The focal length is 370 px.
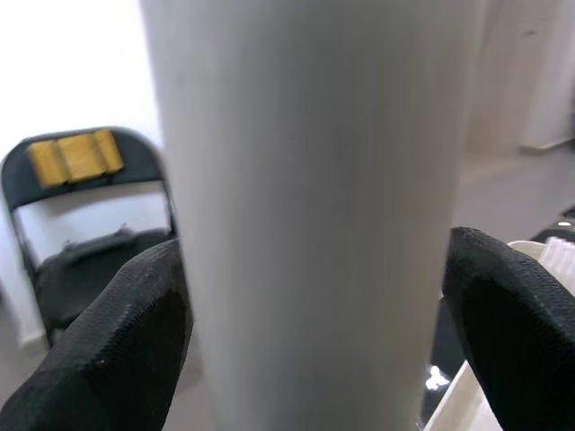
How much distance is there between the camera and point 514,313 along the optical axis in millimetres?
63

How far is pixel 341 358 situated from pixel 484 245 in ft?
0.130

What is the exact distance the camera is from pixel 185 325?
0.245 ft

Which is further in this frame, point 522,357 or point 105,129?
point 105,129

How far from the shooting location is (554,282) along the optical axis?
0.064 metres

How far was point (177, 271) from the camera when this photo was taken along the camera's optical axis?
2.82 inches

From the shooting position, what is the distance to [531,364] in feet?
0.196

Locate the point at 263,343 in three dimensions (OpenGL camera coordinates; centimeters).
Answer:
(-0.4, -2.2, -6.1)

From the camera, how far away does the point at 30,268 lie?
35.81 inches

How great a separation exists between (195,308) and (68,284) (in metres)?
0.896

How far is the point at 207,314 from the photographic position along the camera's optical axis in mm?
68

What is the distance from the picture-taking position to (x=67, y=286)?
2.662 feet

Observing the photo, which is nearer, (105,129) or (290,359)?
(290,359)

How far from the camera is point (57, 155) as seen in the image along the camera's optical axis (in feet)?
3.000

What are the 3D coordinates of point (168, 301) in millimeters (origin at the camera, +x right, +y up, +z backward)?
(-22, -16, -68)

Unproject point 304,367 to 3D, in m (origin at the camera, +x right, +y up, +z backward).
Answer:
(0.002, -0.025, -0.060)

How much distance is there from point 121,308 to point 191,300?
1.4 centimetres

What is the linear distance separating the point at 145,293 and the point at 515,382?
6.6 centimetres
